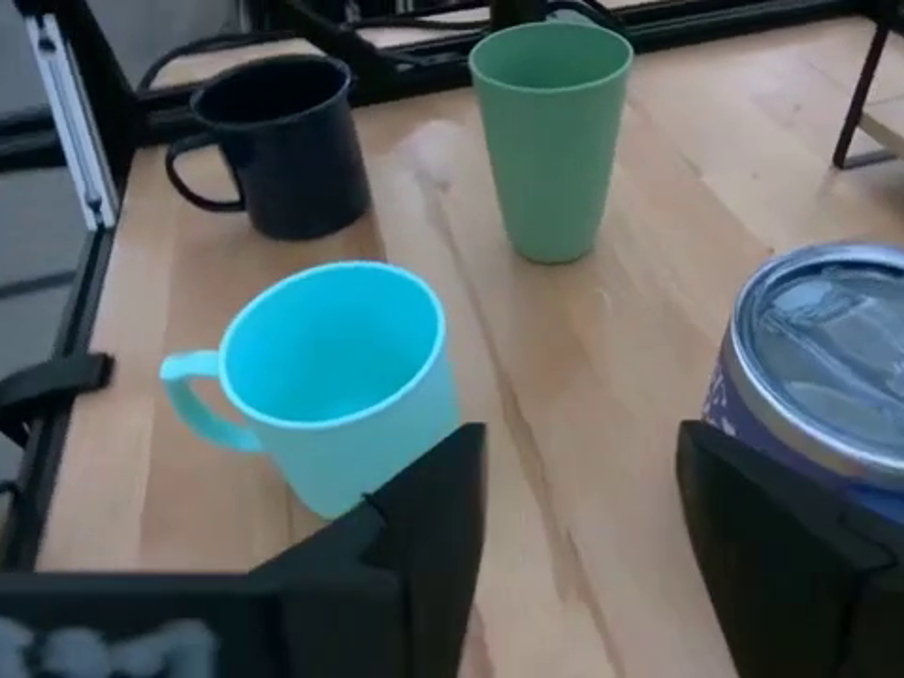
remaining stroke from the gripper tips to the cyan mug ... 7 inches
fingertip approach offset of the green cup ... 9 inches
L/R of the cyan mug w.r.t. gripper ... left
